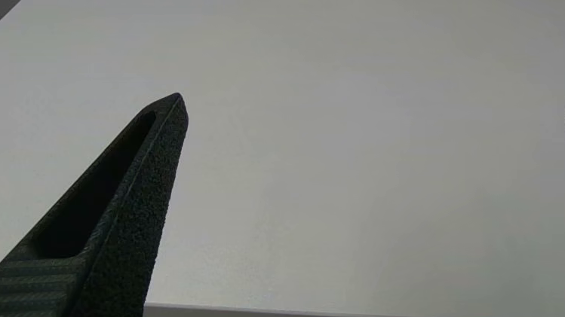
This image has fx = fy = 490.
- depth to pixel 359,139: 29.2 cm
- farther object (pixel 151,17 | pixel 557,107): pixel 151,17
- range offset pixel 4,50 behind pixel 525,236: 12.6 cm
